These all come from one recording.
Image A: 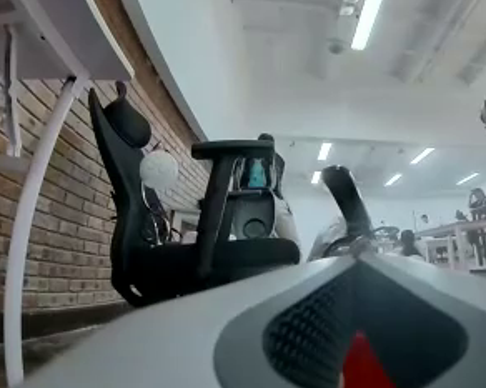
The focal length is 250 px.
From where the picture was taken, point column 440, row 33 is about 2.06m away.
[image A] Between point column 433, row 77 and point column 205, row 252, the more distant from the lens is point column 433, row 77.
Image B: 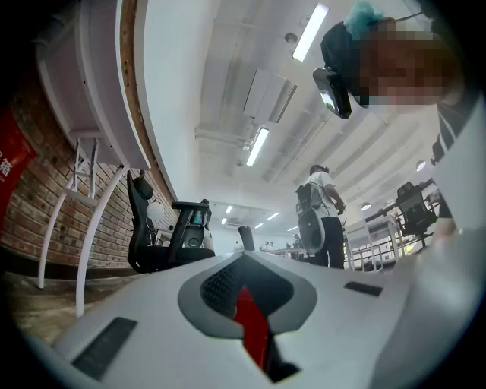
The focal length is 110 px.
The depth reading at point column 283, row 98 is 1.67m.
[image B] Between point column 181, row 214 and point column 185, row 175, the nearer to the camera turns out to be point column 181, row 214.
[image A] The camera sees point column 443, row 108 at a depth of 3.24m.
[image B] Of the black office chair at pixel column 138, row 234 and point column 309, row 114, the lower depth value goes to the black office chair at pixel column 138, row 234.
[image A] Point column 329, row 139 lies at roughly 3.74m from the camera.
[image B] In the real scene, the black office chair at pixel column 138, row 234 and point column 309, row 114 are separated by 3.37m, point to point.
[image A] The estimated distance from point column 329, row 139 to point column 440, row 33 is 2.31m.
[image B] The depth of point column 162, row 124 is 1.01m.
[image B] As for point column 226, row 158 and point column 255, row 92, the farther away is point column 226, row 158.
